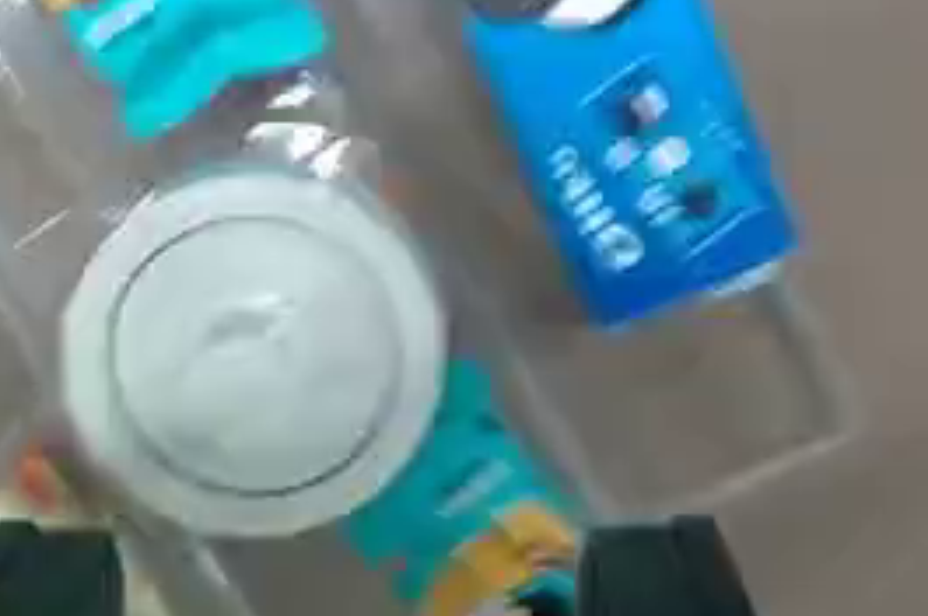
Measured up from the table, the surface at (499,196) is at 0.0 cm.
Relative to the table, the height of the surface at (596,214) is 8.4 cm.
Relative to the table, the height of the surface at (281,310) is 17.3 cm.
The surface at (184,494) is 16.7 cm above the table.
